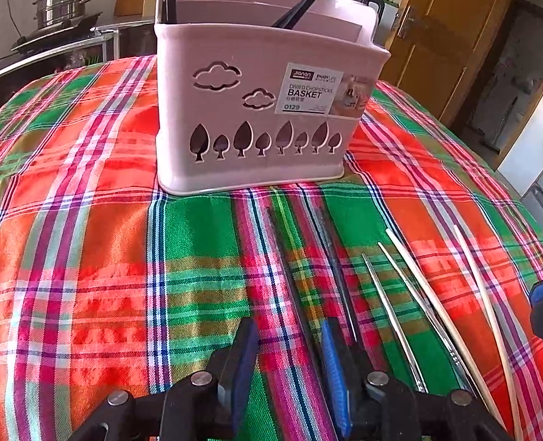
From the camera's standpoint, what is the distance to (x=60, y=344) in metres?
0.098

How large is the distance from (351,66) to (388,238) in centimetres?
12.0

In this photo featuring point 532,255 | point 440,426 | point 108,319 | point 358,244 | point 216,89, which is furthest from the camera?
point 532,255

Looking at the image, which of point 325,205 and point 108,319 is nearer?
point 108,319

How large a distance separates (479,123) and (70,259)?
12.877 feet

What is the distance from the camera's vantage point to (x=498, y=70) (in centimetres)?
212.5

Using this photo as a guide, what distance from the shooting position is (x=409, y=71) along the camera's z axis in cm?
116.6

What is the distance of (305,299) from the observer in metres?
0.140

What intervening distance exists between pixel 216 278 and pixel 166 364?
51mm

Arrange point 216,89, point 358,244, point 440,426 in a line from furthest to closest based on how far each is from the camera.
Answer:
point 358,244, point 216,89, point 440,426

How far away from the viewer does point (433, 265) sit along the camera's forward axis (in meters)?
0.173

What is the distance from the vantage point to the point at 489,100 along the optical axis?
2418 mm

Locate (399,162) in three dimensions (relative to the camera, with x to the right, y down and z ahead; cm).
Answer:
(12.6, -6.1, 25.7)

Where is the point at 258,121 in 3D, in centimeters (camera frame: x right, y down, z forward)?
(-0.9, -6.1, 16.6)

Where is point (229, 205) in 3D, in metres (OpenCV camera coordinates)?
(-0.027, -0.009, 0.178)

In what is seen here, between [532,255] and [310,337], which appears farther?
[532,255]

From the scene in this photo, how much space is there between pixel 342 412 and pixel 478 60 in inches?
78.78

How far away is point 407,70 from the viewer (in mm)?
1154

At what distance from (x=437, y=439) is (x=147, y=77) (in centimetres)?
44.3

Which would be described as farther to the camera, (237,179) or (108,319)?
(237,179)

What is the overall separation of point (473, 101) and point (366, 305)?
3470 millimetres

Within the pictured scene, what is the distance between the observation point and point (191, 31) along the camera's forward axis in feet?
0.360

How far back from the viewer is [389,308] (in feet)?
0.463
